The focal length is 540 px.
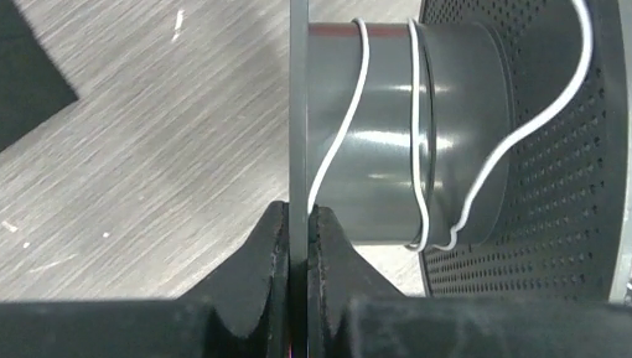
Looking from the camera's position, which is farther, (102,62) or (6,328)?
(102,62)

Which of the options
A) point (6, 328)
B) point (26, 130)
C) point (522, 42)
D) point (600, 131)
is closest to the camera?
point (6, 328)

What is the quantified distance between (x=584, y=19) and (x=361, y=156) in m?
0.066

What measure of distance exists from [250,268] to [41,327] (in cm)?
6.3

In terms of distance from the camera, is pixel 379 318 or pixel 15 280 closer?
pixel 379 318

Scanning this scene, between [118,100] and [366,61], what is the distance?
275 millimetres

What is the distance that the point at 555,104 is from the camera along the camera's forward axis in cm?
12.8

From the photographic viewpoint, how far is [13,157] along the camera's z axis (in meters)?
0.374

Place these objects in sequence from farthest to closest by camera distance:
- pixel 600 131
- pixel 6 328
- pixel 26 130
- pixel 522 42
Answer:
pixel 26 130 > pixel 522 42 > pixel 600 131 > pixel 6 328

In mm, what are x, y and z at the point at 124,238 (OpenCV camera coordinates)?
(-139, 43, 389)

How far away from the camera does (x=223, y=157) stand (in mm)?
392

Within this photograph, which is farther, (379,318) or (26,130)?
(26,130)

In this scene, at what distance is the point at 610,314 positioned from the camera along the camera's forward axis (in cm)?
3.5

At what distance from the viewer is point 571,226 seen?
0.125 meters

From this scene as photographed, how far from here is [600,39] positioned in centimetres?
11.2

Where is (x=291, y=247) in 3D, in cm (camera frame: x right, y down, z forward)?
(-0.5, 1.3, 10.5)

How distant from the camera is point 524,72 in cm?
14.7

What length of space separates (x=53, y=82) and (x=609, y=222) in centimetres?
36.3

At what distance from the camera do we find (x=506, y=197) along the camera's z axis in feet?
0.522

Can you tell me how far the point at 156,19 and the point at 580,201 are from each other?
333 mm

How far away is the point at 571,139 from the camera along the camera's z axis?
12.5 cm

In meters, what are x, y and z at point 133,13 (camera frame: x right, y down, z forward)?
(-0.131, -0.120, 0.375)

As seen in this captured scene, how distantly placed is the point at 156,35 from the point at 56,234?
0.161 metres
